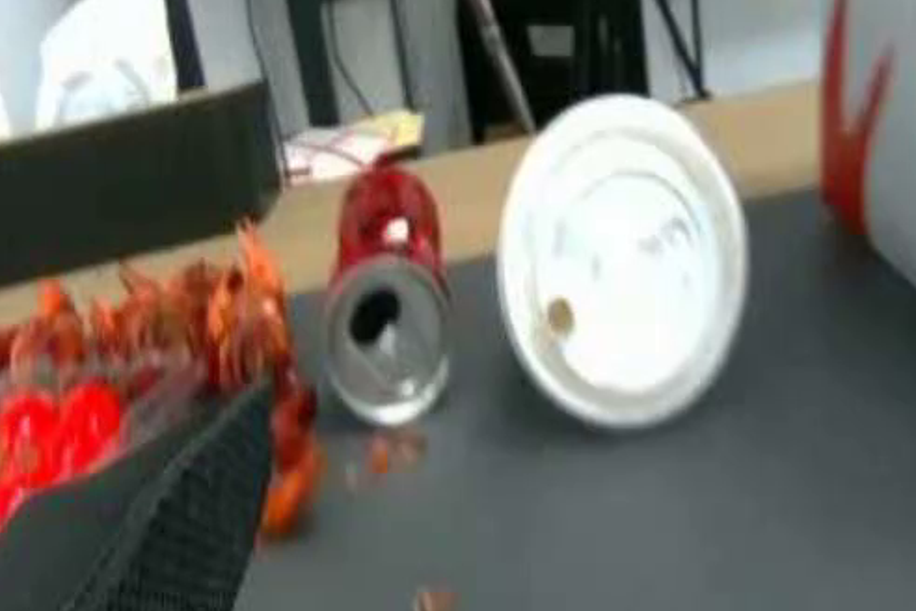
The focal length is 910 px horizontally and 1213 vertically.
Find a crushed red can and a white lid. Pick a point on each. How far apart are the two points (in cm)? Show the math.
Crushed red can: at (390, 310), depth ≈ 39.6 cm
White lid: at (624, 222), depth ≈ 33.5 cm
Gap across the image ≈ 10.1 cm
Depth gap = 39.6 - 33.5 = 6.1 cm
Straight-line distance = √(gap across the image² + depth gap²) = √(10.1² + 6.1²) = 11.8 cm
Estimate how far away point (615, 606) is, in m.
0.267
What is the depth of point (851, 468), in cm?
29.6
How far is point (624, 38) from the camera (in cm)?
218.5
